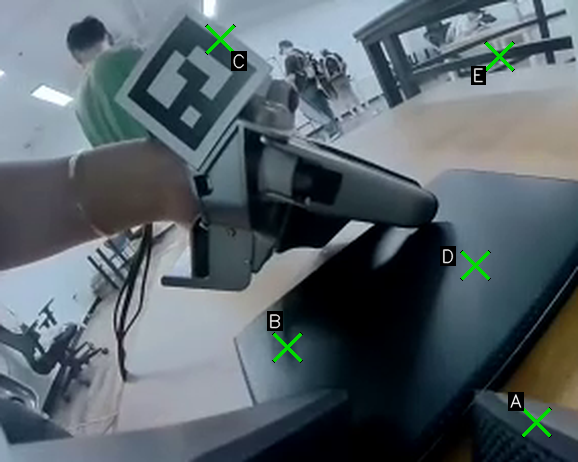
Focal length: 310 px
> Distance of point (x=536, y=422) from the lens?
0.040 m
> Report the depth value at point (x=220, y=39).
0.149 m
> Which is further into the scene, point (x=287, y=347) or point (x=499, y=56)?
point (x=499, y=56)
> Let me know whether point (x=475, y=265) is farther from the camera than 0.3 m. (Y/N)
N
